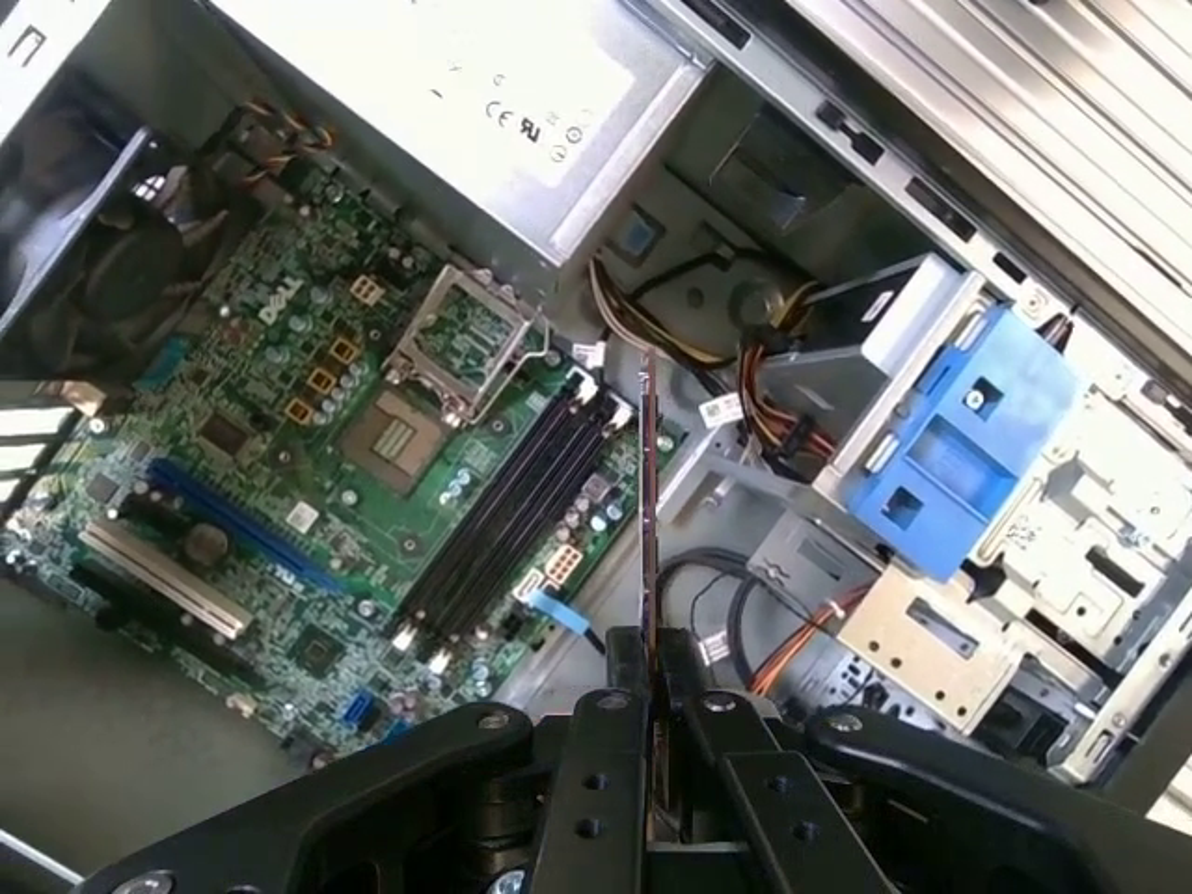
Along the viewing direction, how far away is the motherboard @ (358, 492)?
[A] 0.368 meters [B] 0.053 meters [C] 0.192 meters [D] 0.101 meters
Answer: A
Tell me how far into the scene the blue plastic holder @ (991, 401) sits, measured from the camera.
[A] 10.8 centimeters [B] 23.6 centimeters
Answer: B
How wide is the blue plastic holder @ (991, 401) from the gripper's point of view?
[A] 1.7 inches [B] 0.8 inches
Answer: A
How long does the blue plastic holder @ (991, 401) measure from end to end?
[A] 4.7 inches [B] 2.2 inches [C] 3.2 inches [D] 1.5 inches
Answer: C
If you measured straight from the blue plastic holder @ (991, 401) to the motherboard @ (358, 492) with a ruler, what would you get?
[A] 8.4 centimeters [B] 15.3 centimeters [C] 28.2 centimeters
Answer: C
